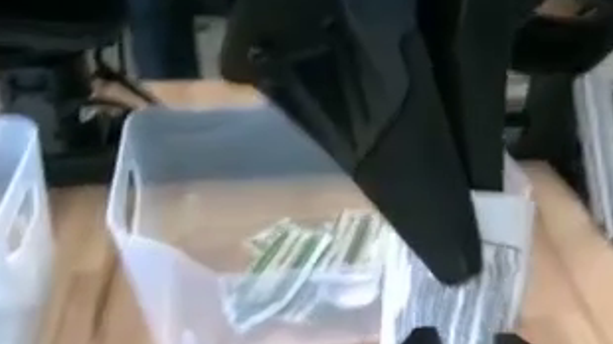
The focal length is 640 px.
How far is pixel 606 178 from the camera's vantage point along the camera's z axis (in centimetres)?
41.6

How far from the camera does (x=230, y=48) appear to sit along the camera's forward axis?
156 mm

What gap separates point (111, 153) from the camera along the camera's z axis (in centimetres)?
47.1

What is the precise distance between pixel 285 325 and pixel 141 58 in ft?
1.820

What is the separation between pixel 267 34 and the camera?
0.501ft

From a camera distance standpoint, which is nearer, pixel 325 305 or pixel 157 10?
pixel 325 305

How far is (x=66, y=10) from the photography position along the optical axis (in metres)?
0.163

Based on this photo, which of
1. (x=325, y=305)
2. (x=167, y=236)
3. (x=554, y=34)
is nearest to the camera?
(x=554, y=34)

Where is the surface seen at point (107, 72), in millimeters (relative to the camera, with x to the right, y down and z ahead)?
(-137, -69, 495)

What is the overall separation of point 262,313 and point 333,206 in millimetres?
138

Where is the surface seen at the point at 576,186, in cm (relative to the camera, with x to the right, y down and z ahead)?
(20.2, 1.0, 45.7)

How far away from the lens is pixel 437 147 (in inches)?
5.14

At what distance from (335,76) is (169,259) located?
6.00 inches

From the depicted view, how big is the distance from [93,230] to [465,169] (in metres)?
0.333

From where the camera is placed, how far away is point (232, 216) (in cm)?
43.0

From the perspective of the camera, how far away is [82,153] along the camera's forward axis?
0.470 metres

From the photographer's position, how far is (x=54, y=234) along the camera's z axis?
0.418 m

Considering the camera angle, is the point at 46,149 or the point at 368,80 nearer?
the point at 368,80

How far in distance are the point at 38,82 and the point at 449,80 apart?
372 millimetres

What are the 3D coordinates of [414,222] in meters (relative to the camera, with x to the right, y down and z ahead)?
(0.023, 0.011, 0.134)

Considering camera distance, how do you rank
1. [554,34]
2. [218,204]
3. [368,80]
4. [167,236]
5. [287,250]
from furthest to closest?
[218,204]
[167,236]
[287,250]
[554,34]
[368,80]

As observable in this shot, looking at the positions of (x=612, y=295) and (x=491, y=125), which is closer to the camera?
(x=491, y=125)
